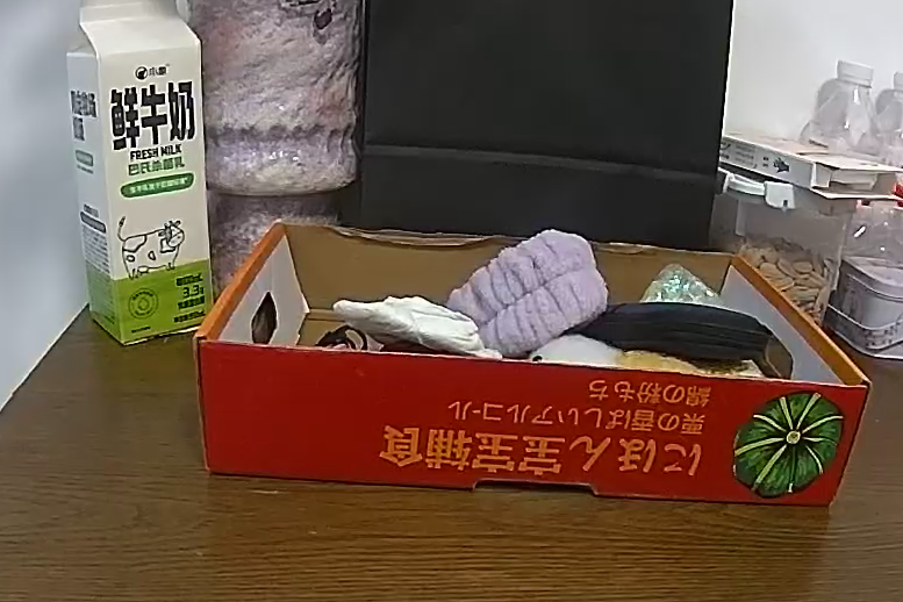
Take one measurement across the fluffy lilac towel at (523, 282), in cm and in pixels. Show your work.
Real span ≈ 5.7 cm
Edges: (506, 250), (554, 338)
Apparent span = √((554 − 506)² + (338 − 250)²) = 100 px
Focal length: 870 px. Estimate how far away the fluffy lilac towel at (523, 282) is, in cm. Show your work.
Distance from the camera = focal length × real span / apparent span = 870 × 5.7 / 100 = 49.6 cm
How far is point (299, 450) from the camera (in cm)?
41.1
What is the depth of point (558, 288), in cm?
47.2
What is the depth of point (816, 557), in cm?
37.2
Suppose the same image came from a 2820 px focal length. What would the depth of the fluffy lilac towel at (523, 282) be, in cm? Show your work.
Distance from the camera = focal length × real span / apparent span = 2820 × 5.7 / 100 = 160.7 cm
